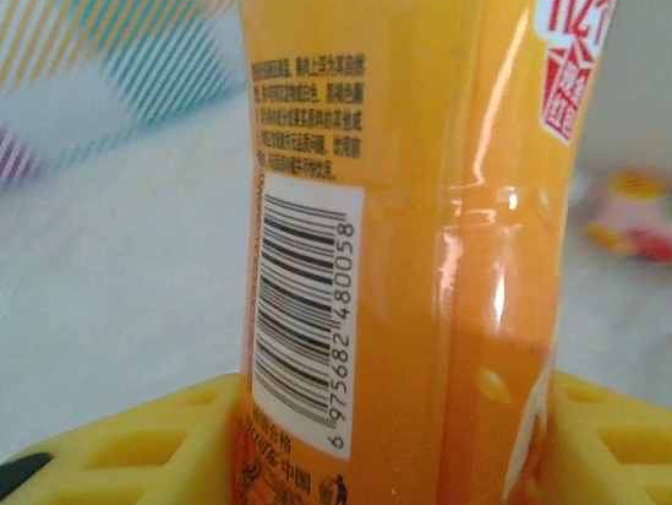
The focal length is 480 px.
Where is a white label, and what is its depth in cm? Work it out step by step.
Position in the image: (311, 220)
Edge pixels: (300, 438), (313, 182)
Apparent size = √((313 − 300)² + (438 − 182)²) = 256 px
Real size ≈ 3.3 cm
Depth = focal length × real size ÷ apparent size = 480 × 3.3 ÷ 256 = 6.2 cm
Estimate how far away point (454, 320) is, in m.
0.056
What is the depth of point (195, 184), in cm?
41.1
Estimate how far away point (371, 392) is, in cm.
5.7
